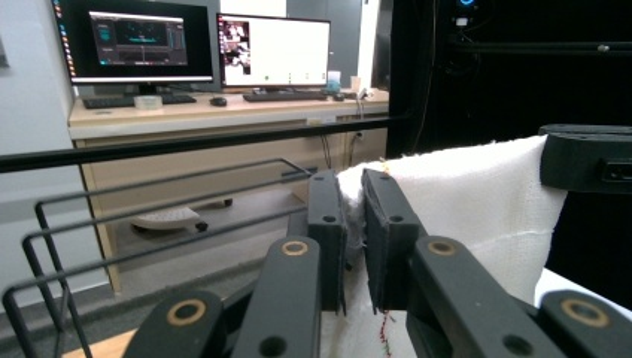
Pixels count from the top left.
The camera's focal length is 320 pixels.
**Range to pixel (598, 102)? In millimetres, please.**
1061

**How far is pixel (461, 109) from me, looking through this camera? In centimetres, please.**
151.4

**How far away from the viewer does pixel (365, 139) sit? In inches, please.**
70.7

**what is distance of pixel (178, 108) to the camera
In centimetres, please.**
134.1

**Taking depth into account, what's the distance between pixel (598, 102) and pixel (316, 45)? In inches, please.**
50.4

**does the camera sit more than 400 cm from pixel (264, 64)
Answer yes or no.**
no

